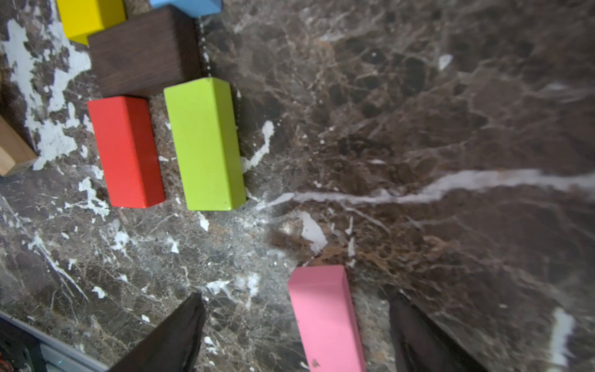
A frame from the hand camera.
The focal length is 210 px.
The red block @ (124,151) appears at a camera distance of 4.7 inches.
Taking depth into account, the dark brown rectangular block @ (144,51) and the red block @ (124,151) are 2.1 inches apart.
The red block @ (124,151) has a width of 1.3 inches.
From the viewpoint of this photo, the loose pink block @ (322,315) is 4.2 inches away.
